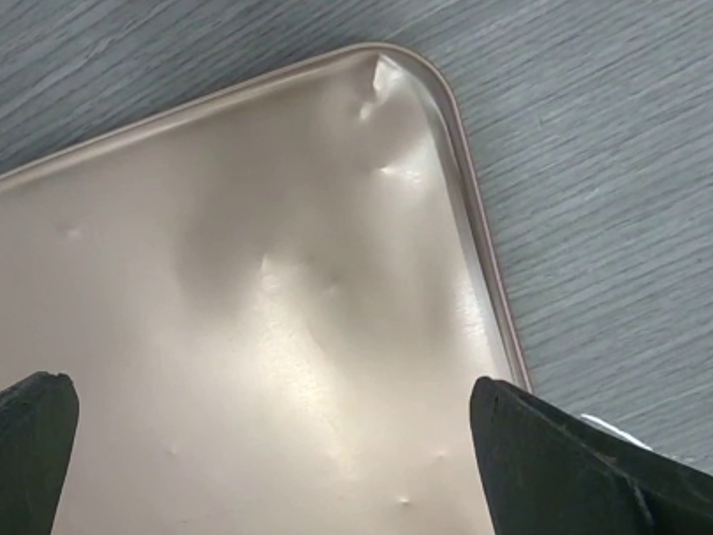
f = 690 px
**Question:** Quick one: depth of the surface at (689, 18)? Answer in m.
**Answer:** About 0.182 m

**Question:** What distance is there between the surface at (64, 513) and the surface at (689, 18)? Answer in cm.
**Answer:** About 23.9 cm

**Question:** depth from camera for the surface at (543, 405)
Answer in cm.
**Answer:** About 12.3 cm

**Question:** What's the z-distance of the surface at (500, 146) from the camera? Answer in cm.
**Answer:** About 19.1 cm

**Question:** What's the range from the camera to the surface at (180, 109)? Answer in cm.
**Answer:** About 18.7 cm

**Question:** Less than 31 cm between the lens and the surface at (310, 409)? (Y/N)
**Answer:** Y

